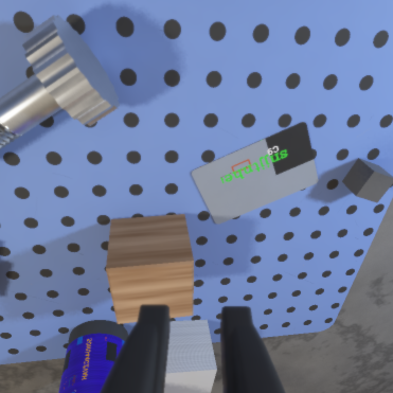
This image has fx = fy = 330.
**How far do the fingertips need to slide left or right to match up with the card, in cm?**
Right by 4.3 cm

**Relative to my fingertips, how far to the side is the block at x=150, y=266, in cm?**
Left by 3.0 cm

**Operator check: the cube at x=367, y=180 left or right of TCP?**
Right

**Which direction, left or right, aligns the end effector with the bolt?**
Left

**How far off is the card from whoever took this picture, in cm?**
24.6 cm

